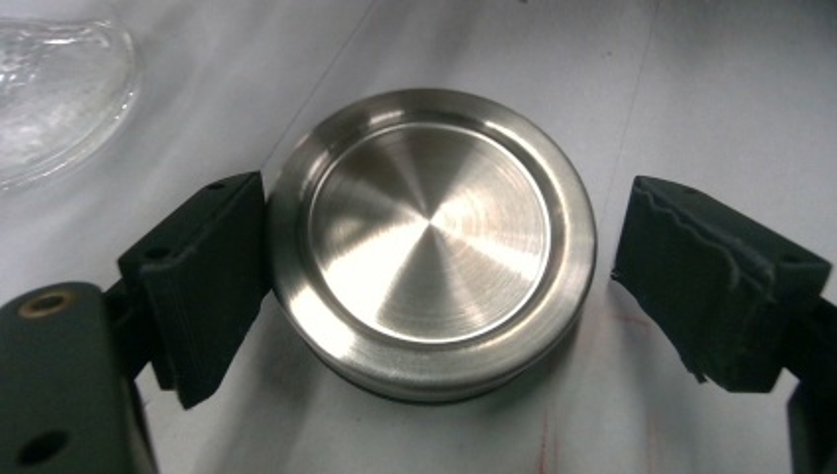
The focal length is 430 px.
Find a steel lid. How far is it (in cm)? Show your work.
Location: (431, 232)
Opposite edges: (335, 115), (524, 366)
Size in the image = sqrt((524 - 335)^2 + (366 - 115)^2) = 314 px
Actual size ≈ 6.9 cm
Distance = focal length * actual size / size in the image = 430 * 6.9 / 314 = 9.4 cm
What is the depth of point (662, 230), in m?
0.078
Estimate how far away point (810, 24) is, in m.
0.147
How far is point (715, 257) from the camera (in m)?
0.066
